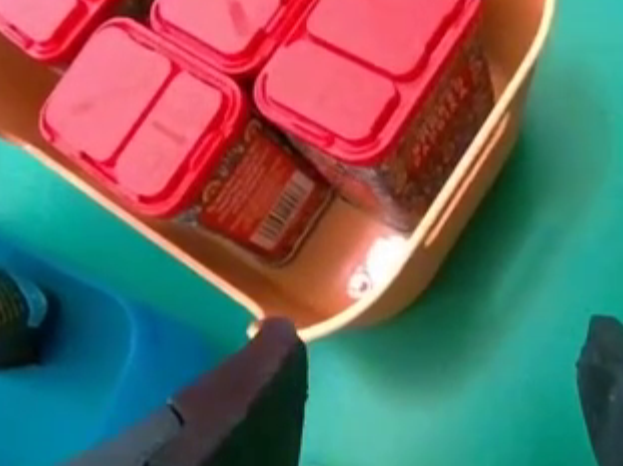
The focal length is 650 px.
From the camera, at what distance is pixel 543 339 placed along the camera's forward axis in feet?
0.75

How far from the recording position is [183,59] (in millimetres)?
206

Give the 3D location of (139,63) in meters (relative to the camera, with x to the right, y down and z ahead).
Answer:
(-0.053, -0.053, 0.210)

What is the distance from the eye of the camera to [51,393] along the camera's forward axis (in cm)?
29.3

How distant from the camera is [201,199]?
20.3cm

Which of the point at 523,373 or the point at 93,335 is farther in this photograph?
the point at 93,335

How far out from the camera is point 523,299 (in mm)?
235

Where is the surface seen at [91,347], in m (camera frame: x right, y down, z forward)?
(-0.094, 0.050, 0.292)

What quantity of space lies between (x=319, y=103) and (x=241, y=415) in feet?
0.42

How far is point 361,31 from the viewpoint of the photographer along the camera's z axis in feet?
0.62

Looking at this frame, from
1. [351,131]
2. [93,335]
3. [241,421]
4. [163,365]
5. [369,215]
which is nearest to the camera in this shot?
[241,421]

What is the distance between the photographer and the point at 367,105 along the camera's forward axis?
18.2cm

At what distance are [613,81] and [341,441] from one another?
17.5cm

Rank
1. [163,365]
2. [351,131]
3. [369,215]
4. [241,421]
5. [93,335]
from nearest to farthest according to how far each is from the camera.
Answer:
[241,421]
[351,131]
[163,365]
[369,215]
[93,335]

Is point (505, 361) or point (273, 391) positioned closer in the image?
point (273, 391)

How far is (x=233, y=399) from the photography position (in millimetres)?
76

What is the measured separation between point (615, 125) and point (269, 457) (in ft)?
0.69

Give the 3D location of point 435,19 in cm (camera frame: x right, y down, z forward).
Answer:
(3.6, -6.1, 18.2)

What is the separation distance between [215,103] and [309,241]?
8.7 centimetres

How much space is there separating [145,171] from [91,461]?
14.1cm

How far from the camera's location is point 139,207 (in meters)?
0.20

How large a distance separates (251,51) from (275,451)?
14.4cm

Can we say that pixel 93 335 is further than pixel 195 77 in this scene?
Yes
